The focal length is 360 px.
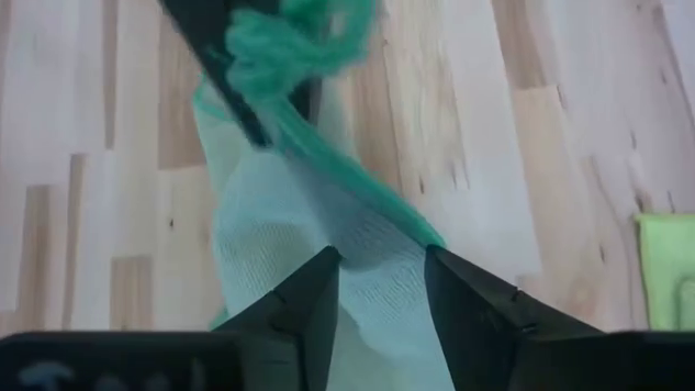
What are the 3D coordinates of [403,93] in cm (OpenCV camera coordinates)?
(4.8, -8.6, 30.5)

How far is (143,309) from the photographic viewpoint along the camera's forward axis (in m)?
0.296

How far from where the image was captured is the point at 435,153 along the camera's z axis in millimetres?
292

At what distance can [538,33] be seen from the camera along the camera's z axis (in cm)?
30.1

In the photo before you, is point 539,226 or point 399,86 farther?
point 399,86

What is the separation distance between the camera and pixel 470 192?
0.283m

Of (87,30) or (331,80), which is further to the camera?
(87,30)

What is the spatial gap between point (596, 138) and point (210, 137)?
1.045 ft

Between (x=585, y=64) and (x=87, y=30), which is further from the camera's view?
(x=87, y=30)

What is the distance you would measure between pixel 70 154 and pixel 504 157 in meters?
0.385

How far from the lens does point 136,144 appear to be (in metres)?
0.324

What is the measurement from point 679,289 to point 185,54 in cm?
44.4

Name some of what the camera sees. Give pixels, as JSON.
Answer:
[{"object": "sage green towel", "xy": [282, 239]}]

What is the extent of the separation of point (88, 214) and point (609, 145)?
443 mm

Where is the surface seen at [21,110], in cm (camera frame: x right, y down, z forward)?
(-31.5, -8.2, 34.4)

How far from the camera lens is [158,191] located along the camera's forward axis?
313 mm

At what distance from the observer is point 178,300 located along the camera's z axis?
294 millimetres

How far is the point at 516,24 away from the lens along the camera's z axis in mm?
304
